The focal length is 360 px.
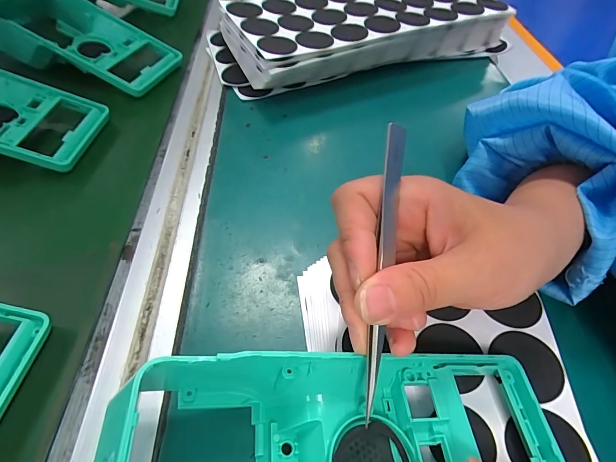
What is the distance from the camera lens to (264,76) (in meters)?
0.317

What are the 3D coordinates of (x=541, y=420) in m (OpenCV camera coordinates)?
(0.102, 0.083, 0.159)

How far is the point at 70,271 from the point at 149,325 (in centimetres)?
23.9

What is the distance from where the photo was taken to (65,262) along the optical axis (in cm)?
37.5

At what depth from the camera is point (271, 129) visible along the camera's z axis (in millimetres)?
319

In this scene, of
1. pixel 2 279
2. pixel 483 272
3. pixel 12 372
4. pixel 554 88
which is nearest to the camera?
pixel 483 272

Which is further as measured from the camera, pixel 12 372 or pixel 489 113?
pixel 489 113

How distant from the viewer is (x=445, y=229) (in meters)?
0.154

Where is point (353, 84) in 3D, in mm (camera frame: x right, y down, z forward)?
(47, -154, 379)

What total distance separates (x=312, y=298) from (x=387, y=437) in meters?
0.081

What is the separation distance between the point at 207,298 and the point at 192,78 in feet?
0.847

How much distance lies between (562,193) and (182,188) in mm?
241

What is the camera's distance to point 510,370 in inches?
6.84

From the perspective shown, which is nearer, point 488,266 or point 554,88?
point 488,266

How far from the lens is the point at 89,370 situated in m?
0.194

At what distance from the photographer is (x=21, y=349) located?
0.188 metres

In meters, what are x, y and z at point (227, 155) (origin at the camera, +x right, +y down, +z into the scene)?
(-0.065, -0.061, 0.292)

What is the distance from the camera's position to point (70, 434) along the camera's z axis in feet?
0.574

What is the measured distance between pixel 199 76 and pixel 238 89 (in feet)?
0.180

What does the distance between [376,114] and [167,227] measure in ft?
0.710

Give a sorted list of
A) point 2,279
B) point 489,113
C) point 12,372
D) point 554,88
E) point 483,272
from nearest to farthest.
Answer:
point 483,272, point 12,372, point 554,88, point 489,113, point 2,279

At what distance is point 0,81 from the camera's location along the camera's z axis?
0.991 feet

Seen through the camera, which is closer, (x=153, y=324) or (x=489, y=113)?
(x=153, y=324)
